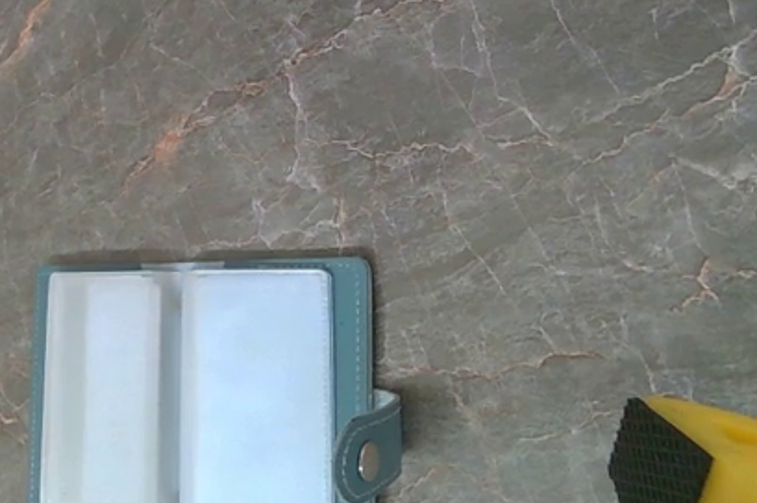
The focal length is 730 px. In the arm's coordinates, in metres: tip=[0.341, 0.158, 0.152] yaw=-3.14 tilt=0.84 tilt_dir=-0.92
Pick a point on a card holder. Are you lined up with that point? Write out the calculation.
Card holder: at (211, 424)
Spot straight below the gripper: (553, 356)
Error right in the picture ≈ -0.114 m
Error up in the picture ≈ -0.028 m
Picture right, in the arm's axes = (cos(yaw), sin(yaw)) = (cos(-3.14), sin(-3.14)) = (-1.000, -0.002)
Picture up, in the arm's axes = (-sin(yaw), cos(yaw)) = (0.002, -1.000)
Move = error right × picture right + error up × picture up = -0.114 × (-1.000, -0.002) + (-0.028) × (0.002, -1.000) = (0.114, 0.028) m
Goal = tip + move = (0.341, 0.158) + (0.114, 0.028) = (0.455, 0.186) m
Distance to move = √(0.114² + 0.028²) = 0.117 m
Lined up (within 0.02 m)? 0.117 ≥ 0.02, so no
